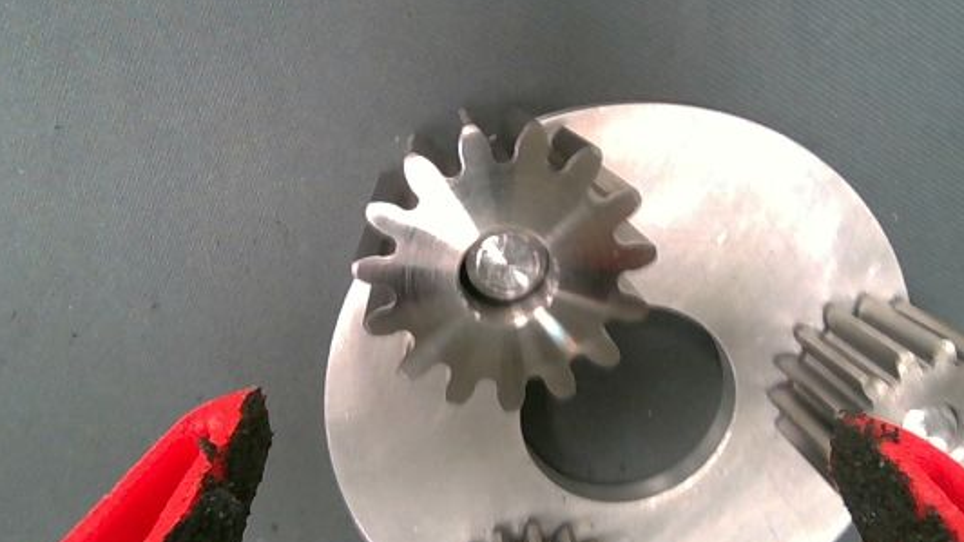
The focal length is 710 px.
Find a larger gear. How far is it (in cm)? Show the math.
Location: (508, 269)
Edges: (483, 378), (529, 123)
Size in the image = √((529 - 483)² + (378 - 123)²) = 259 px
True size ≈ 4.4 cm
Distance from the camera = focal length · true size / size in the image = 710 · 4.4 / 259 = 12.1 cm
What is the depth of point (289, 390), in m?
0.161
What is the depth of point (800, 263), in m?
0.159
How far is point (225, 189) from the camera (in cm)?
14.8
